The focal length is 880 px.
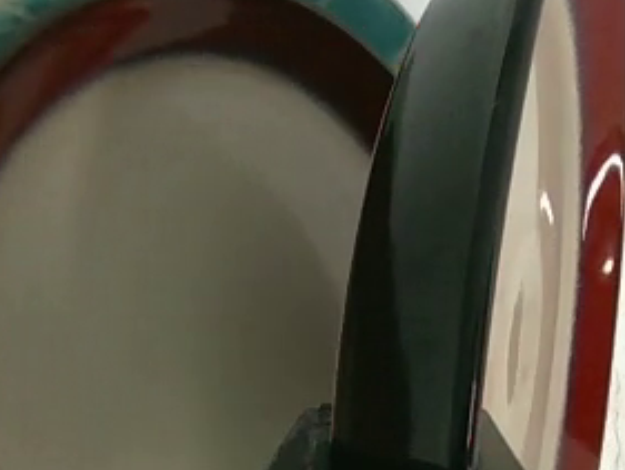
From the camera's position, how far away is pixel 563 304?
0.259 meters

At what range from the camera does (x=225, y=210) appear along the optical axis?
0.244 meters

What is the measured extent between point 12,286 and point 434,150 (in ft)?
0.376

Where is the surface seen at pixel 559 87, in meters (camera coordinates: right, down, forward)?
(0.066, -0.039, 0.230)

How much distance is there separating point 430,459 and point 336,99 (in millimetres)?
173

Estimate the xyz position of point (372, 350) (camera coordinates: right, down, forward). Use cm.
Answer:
(0.8, 1.6, 11.7)

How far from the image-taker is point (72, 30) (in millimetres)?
214

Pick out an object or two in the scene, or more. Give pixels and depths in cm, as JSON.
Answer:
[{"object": "red-rimmed plate", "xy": [454, 181], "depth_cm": 11.6}]

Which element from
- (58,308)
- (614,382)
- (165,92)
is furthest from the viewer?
(614,382)

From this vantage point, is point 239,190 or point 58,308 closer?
point 58,308

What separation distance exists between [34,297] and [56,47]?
0.188 feet

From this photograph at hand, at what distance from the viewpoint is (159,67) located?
22.9 cm

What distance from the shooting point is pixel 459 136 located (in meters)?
0.119

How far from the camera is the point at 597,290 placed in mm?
272

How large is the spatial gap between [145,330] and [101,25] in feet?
0.242

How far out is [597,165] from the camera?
10.17 inches

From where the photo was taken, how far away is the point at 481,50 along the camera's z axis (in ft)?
0.411

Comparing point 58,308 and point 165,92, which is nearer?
point 58,308
